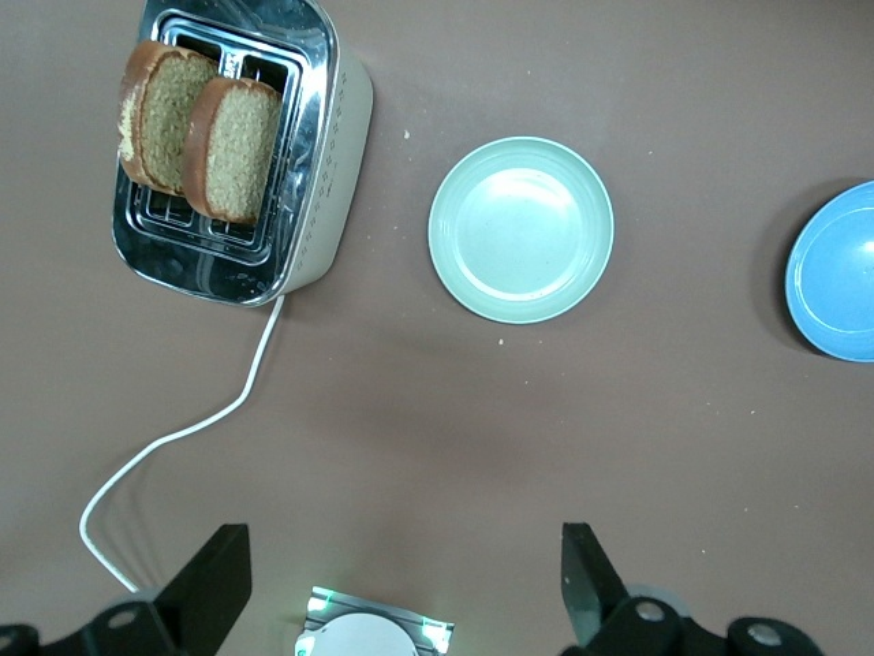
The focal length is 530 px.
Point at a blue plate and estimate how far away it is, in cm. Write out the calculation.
Location: (837, 274)
Edge pixels: (828, 202), (828, 354)
Apparent span = 354 - 202 = 152 px
Actual span: about 16.7 cm
Depth = focal length * actual span / apparent span = 530 * 16.7 / 152 = 58.2 cm
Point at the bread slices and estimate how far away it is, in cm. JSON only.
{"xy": [246, 151], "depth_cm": 40.1}
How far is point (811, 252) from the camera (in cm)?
56.7
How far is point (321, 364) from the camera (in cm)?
63.1
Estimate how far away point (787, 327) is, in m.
0.599
